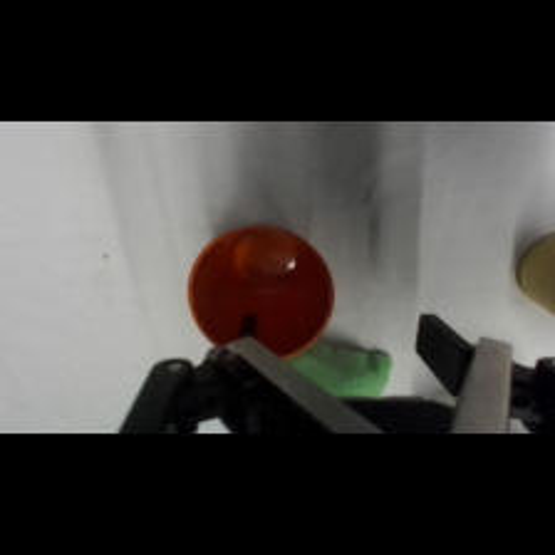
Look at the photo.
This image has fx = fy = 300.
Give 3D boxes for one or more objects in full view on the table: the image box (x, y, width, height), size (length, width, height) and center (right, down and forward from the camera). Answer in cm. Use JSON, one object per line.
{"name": "orange bowl", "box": [188, 225, 146, 134], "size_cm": [8.0, 6.6, 7.5], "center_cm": [-0.9, 0.3, 20.5]}

